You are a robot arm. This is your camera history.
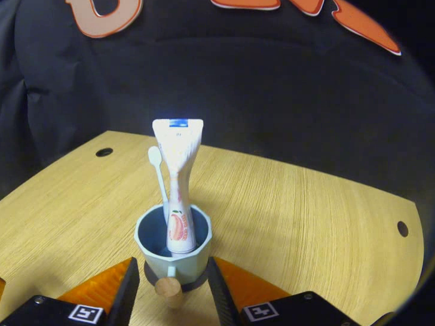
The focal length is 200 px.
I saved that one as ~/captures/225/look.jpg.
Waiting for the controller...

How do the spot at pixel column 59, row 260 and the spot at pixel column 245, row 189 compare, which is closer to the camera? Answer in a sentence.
The spot at pixel column 59, row 260 is nearer.
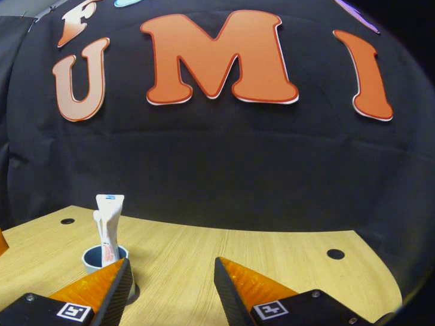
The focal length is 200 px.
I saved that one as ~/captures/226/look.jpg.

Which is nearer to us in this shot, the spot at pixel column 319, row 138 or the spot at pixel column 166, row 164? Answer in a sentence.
It's the spot at pixel column 319, row 138.
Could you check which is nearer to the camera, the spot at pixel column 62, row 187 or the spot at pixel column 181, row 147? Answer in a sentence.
The nearer one is the spot at pixel column 181, row 147.
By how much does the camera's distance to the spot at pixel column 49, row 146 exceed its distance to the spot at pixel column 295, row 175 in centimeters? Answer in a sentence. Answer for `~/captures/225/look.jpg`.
My estimate is 17.8 cm.
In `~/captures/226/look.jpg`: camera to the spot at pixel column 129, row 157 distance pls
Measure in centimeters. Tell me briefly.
Roughly 48.8 cm.
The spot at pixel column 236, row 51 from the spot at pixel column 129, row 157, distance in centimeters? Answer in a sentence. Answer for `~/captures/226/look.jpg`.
It comes to 41.9 cm.
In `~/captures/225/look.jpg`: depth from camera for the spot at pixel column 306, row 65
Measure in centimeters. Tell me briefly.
Somewhere near 27.2 cm.
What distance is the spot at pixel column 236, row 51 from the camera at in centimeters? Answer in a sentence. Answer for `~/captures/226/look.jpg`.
It's 36.1 cm away.
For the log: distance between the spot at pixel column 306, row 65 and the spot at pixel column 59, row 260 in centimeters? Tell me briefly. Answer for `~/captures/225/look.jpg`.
Around 59.6 cm.
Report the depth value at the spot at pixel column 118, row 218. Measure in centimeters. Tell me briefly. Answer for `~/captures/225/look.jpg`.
Somewhere near 31.2 cm.
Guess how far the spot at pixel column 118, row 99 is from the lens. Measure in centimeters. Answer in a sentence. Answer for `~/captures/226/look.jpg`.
The camera is 43.6 cm from the spot at pixel column 118, row 99.
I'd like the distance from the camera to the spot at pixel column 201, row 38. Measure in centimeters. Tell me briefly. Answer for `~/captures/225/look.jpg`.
29.6 cm or so.
